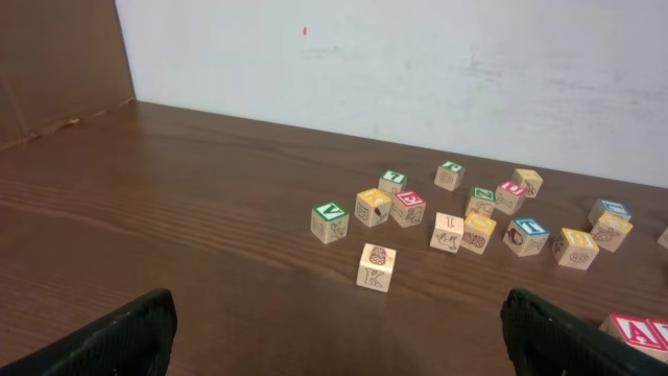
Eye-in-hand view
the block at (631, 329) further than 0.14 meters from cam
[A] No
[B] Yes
[B]
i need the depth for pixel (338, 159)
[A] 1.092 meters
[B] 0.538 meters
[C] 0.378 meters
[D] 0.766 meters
[B]
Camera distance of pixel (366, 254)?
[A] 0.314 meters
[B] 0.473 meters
[A]
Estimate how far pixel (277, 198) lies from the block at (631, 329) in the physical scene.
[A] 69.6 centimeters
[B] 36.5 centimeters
[B]
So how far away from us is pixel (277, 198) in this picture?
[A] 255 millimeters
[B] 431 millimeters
[B]
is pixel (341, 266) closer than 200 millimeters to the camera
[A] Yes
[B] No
[B]
